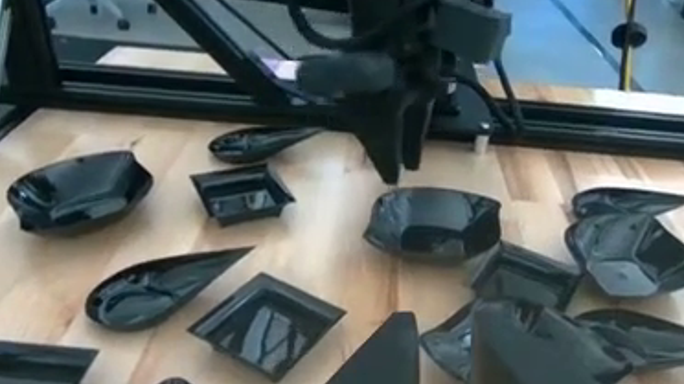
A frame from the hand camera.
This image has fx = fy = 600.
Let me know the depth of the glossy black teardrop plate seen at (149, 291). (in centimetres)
34.6 cm
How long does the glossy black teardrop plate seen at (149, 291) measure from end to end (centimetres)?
8.9 cm
